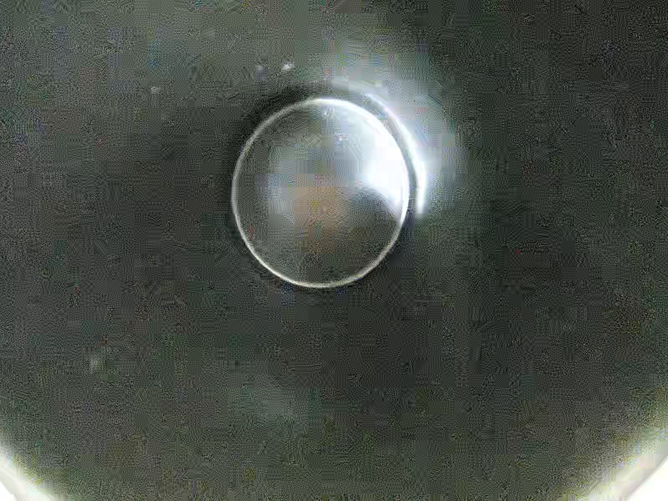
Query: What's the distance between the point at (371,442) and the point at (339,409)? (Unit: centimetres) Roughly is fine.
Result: 1 centimetre.
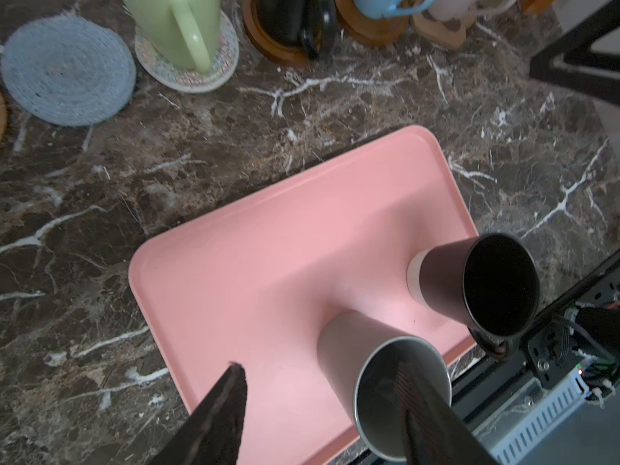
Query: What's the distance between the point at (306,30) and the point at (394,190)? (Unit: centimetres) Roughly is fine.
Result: 20 centimetres.
